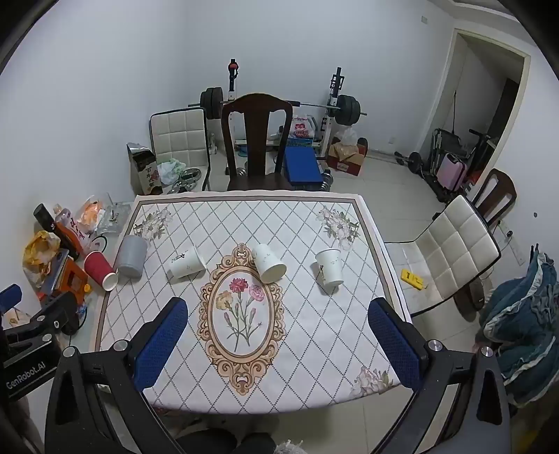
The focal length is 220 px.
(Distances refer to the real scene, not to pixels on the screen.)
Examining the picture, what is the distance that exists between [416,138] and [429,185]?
0.724 m

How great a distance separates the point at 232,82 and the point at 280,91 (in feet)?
1.781

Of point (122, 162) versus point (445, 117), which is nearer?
point (122, 162)

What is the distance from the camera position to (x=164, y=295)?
0.524 metres

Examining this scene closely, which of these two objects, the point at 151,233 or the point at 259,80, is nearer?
the point at 151,233

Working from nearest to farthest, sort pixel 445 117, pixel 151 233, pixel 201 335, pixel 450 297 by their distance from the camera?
pixel 201 335, pixel 151 233, pixel 450 297, pixel 445 117

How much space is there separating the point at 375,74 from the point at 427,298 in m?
2.330

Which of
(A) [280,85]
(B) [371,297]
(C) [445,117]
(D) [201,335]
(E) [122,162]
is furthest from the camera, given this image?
(C) [445,117]

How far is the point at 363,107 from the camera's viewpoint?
6.862 ft

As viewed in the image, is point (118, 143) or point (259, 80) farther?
point (259, 80)

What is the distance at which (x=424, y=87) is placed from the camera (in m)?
1.761

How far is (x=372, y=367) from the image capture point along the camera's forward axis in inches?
17.30

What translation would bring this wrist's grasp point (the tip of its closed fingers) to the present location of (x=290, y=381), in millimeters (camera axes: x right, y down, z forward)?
(27, 302, 290)

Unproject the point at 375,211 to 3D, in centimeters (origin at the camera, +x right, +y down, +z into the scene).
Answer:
(93.2, -23.4, 190.9)

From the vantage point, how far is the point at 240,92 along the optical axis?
1866 millimetres

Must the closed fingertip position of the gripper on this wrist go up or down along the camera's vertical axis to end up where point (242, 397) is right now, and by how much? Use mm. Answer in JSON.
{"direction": "down", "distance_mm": 331}

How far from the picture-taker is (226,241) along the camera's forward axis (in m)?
0.653

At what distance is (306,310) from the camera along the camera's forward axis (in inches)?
21.15

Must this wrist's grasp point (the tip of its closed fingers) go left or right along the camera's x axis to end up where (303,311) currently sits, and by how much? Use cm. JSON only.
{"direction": "right", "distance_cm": 6.5}

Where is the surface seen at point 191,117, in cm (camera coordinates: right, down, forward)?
(-57.8, -79.2, 119.7)

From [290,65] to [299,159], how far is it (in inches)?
41.69

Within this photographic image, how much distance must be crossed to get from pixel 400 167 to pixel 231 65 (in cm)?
251.5

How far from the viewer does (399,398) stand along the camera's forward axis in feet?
2.841

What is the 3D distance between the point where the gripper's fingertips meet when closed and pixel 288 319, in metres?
0.429

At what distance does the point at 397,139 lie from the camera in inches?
96.31

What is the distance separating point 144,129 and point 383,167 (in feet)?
8.804

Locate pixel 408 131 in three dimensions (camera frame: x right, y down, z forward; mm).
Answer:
(1811, -1461, 2324)
